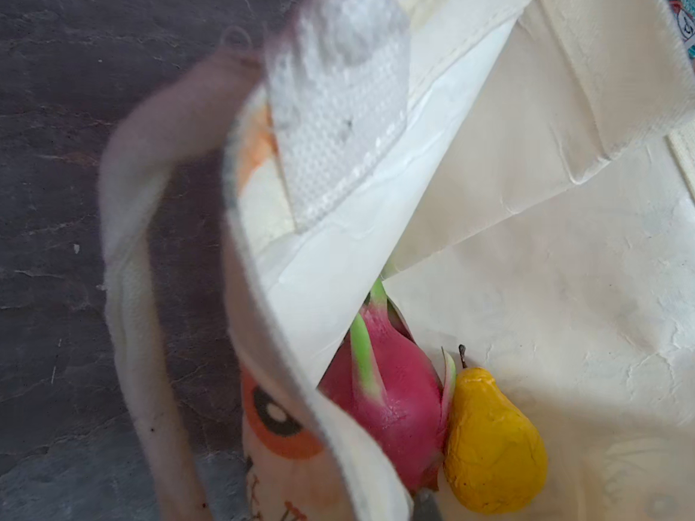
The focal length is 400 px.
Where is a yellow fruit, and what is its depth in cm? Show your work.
Pixel: (496, 463)
Edges: (448, 436), (545, 448)
Size in pixels = √((545 − 448)² + (448 − 436)²) = 98 px
Real size ≈ 6.2 cm
Depth = focal length × real size ÷ size in pixels = 400 × 6.2 ÷ 98 = 25.3 cm
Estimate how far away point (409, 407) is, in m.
0.23
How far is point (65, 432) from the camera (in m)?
0.23
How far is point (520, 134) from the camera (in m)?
0.15
